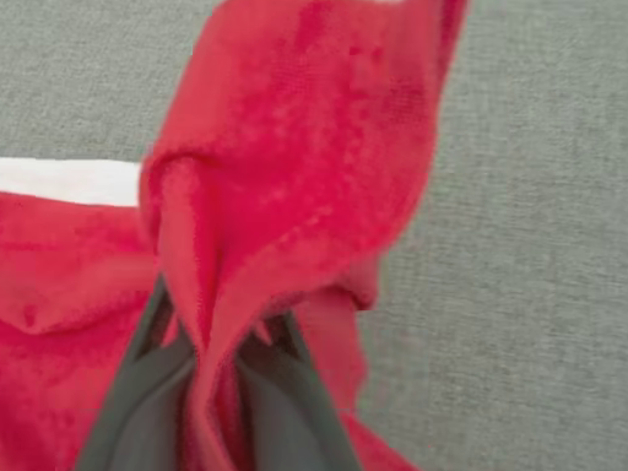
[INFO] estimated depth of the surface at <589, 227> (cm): 20
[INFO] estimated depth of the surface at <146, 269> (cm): 17
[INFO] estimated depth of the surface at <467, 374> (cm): 18
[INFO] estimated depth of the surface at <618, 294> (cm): 19
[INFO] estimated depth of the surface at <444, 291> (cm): 19
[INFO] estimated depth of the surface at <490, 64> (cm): 23
